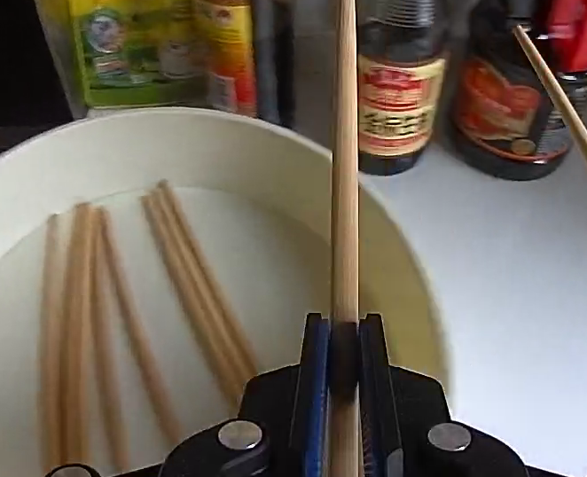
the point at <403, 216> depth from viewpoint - 36.0 centimetres
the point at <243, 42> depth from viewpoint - 31.5 centimetres
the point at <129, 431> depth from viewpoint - 25.3 centimetres
